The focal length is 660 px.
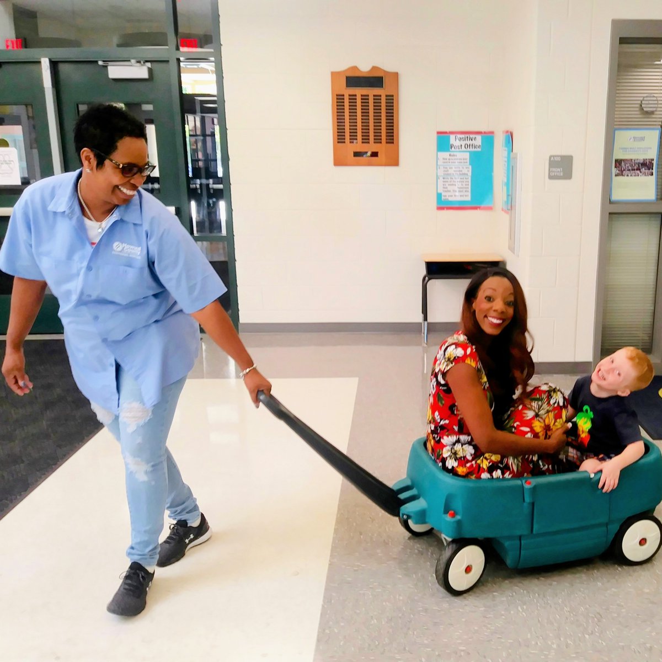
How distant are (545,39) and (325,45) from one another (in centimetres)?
163

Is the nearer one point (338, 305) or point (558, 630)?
point (558, 630)

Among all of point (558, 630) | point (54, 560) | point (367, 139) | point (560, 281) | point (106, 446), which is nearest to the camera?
point (558, 630)

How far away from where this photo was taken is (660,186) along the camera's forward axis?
3754mm

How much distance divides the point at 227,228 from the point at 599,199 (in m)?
2.59

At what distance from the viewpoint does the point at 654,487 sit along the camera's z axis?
204 cm

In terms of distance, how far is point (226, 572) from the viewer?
2.13 m

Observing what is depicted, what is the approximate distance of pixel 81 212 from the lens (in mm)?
1829

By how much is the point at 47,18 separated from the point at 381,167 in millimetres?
2684

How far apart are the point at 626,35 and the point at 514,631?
310 cm

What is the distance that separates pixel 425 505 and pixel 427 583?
0.25 metres

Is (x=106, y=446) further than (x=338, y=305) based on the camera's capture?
No

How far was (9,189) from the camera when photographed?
16.4 ft

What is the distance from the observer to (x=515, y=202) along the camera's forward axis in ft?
13.3

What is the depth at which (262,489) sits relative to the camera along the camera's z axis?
266 cm

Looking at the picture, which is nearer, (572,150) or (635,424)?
(635,424)

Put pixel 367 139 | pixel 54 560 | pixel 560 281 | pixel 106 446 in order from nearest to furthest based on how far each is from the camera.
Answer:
pixel 54 560
pixel 106 446
pixel 560 281
pixel 367 139

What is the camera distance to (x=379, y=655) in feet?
5.71

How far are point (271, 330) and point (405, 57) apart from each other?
217 cm

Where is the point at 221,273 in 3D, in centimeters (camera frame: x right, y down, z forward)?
(-89, -47, 539)

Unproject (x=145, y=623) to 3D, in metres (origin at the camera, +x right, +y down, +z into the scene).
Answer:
(-0.53, 0.84, 1.90)

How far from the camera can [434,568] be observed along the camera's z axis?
2.07 metres

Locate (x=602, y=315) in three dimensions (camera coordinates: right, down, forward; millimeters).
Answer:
(1589, -89, 3879)
